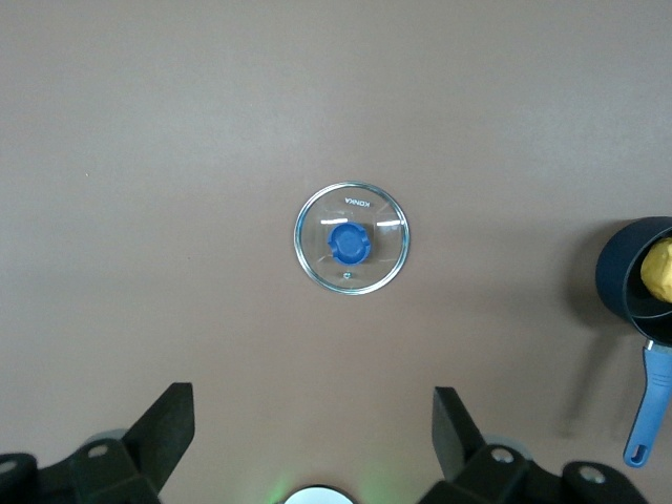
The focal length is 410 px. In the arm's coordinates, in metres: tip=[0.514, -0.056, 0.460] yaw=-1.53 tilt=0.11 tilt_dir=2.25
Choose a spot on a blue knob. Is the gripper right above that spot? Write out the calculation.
Blue knob: at (349, 242)
Going straight down, the gripper lands at: (358, 255)
Error right in the image ≈ -0.013 m
Error up in the image ≈ 0.019 m
Image right, in the arm's axes = (cos(yaw), sin(yaw)) = (cos(-1.53), sin(-1.53)) = (0.041, -0.999)
Image up, in the arm's axes = (-sin(yaw), cos(yaw)) = (0.999, 0.041)
Move = error right × image right + error up × image up = -0.013 × (0.041, -0.999) + 0.019 × (0.999, 0.041) = (0.018, 0.014) m
Target = tip + move = (0.514, -0.056) + (0.018, 0.014) = (0.532, -0.042) m
Length of the move = √(0.018² + 0.014²) = 0.023 m
Lined up (within 0.02 m)? 0.023 ≥ 0.02, so no
